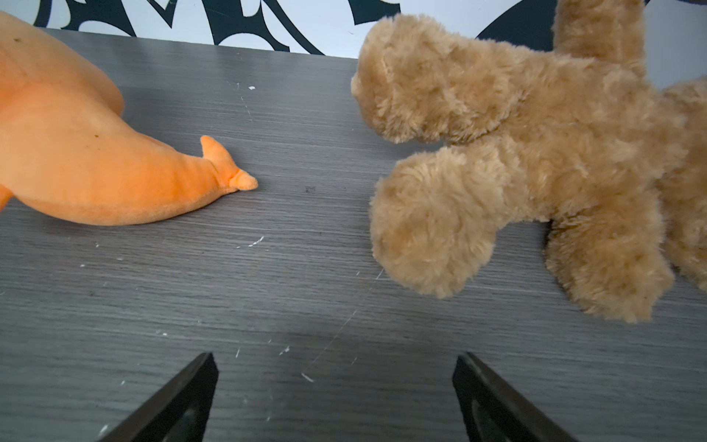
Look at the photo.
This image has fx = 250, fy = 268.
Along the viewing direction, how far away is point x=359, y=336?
About 5.6 in
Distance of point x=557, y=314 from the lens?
About 6.1 in
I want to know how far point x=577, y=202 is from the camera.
About 5.9 in
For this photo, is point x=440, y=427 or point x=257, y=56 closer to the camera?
Point x=440, y=427
